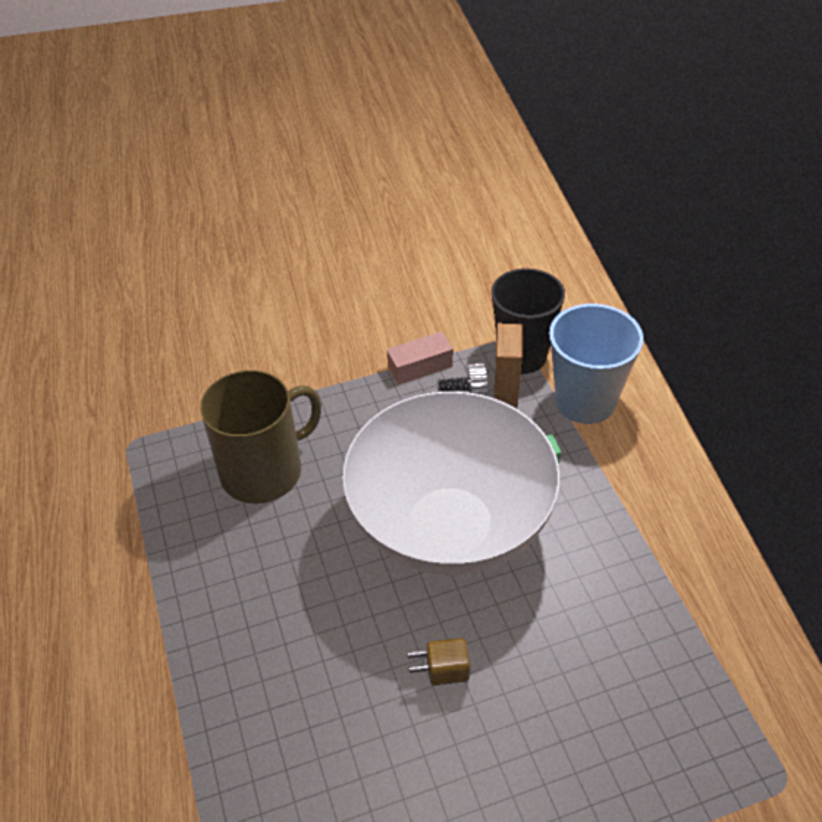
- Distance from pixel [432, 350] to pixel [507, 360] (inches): 4.3
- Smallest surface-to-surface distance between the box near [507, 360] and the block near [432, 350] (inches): 1.9
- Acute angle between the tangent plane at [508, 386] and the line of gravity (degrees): 0
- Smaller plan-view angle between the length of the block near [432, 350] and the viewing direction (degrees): 68
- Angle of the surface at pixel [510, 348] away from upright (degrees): 89
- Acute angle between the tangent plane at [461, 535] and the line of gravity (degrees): 90
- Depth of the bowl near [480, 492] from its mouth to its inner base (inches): 2.9
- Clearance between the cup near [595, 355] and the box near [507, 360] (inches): 1.1
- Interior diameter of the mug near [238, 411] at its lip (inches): 3.0
